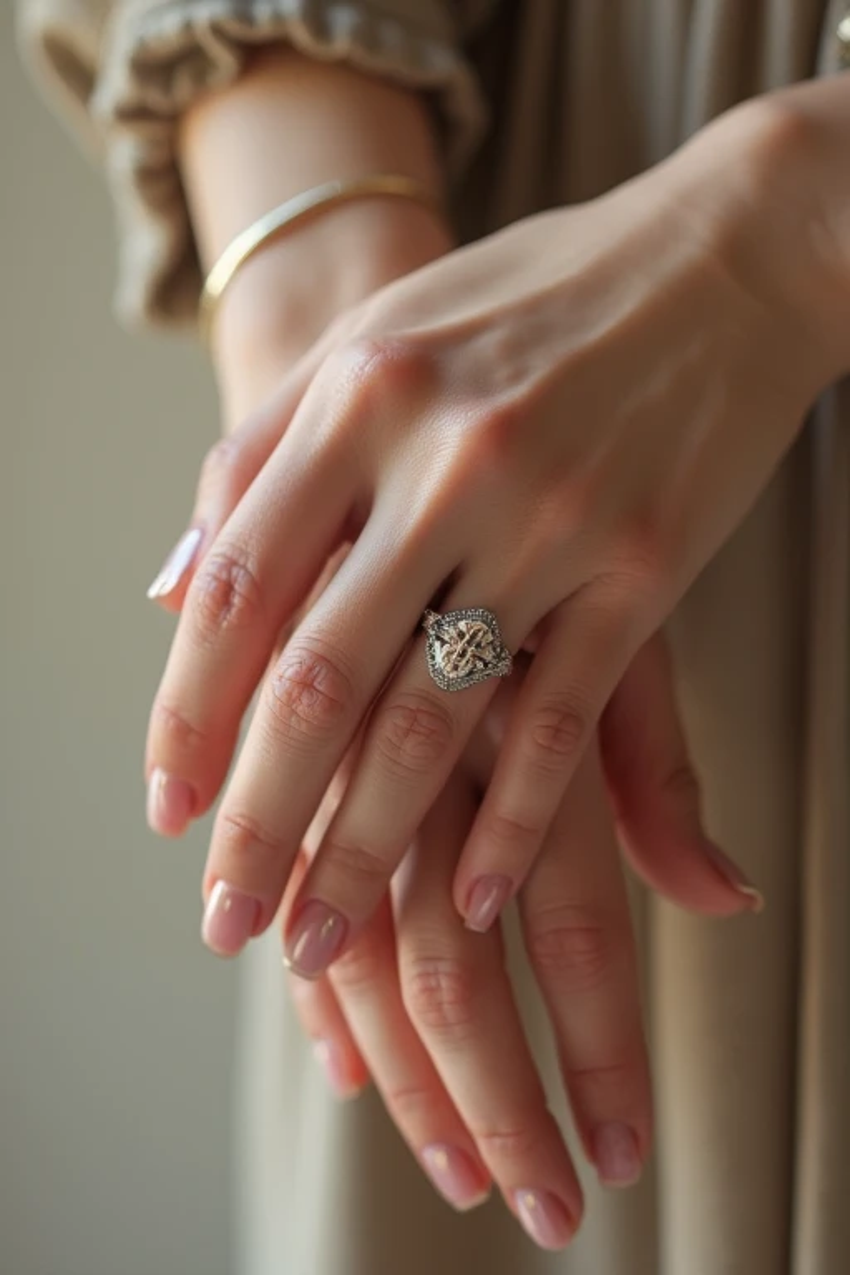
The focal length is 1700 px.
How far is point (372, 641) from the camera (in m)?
0.301
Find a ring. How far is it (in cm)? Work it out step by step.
Position in the image: (465, 648)
Endpoints: (422, 625), (510, 669)
Span in the image = √((510 - 422)² + (669 - 625)²) = 98 px
Real span ≈ 1.8 cm
Depth = focal length · real span / span in the image = 1700 · 1.8 / 98 = 31.2 cm
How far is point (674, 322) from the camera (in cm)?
31.6
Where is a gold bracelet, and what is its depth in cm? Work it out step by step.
Position in the image: (289, 219)
Endpoints: (201, 289), (410, 178)
Span in the image = √((410 - 201)² + (289 - 178)²) = 237 px
Real span ≈ 5.1 cm
Depth = focal length · real span / span in the image = 1700 · 5.1 / 237 = 36.6 cm
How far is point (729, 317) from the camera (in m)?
0.318
